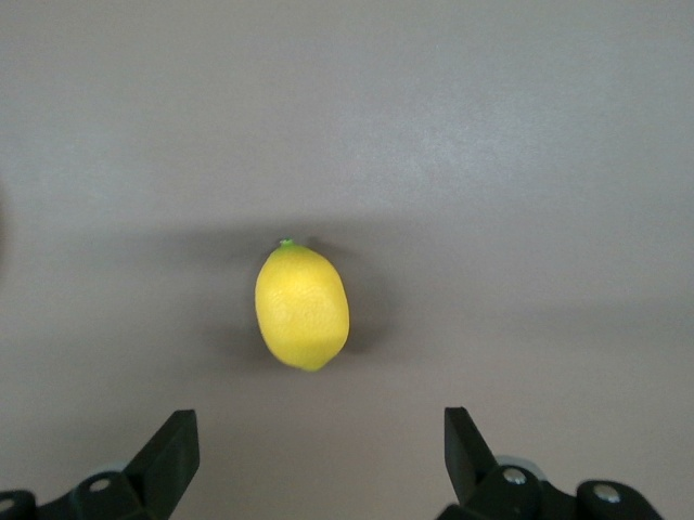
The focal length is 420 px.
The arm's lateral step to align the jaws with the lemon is 1.8 cm left.
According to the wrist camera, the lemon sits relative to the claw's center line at 1.6 cm up.
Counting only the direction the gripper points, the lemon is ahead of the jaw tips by 10.4 cm.
